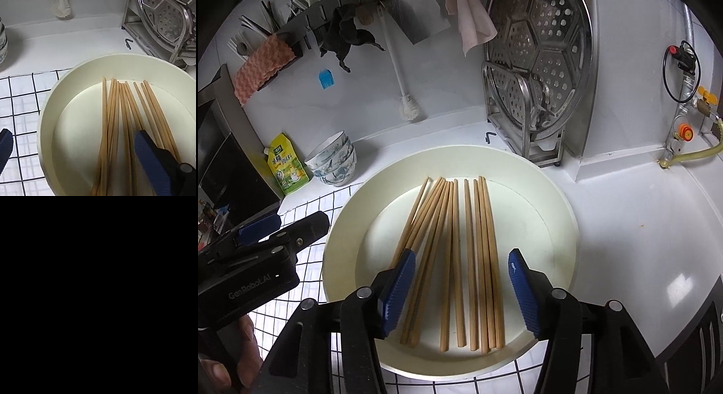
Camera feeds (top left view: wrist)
What's the straight distance from the spot at (129, 132) over to the spot at (92, 117)?
A) 64 mm
B) 114 mm
C) 204 mm
=> A
Could you estimate how far the spot at (65, 158) is from the camera?
A) 238 mm
B) 117 mm
=> A
How much more distant from the viewpoint is the spot at (48, 83) than the spot at (129, 132)?
A) 49 mm
B) 91 mm
C) 26 mm
D) 14 mm
=> A
Check whether the spot at (81, 156) lies at a greater depth than the spot at (92, 117).
A) Yes
B) No
=> B
Depth of the spot at (42, 136) from the viewer?
A) 137 mm
B) 200 mm
=> B
